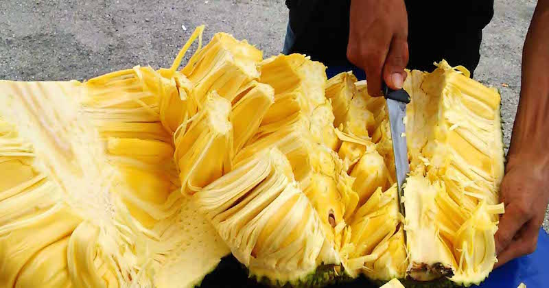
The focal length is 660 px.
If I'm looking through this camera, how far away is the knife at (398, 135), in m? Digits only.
0.839

